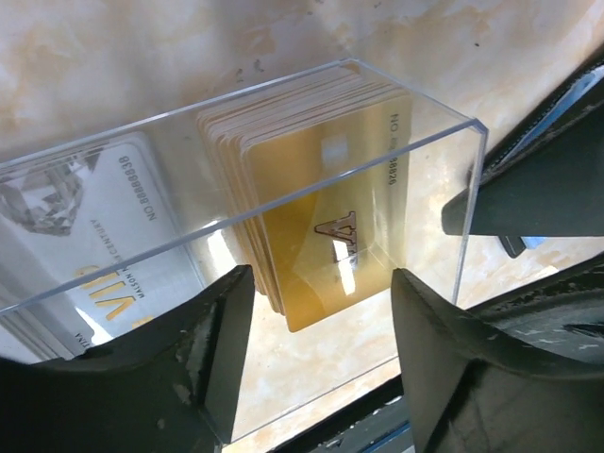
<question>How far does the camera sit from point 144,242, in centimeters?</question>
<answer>Around 14.4cm</answer>
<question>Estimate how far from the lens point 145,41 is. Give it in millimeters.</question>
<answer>Around 114mm</answer>
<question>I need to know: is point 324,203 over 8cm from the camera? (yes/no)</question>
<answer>Yes</answer>
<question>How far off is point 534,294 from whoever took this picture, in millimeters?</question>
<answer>Around 87mm</answer>
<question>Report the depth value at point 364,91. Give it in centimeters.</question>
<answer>Around 12.1cm</answer>
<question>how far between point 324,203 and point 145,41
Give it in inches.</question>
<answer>Around 2.7in</answer>
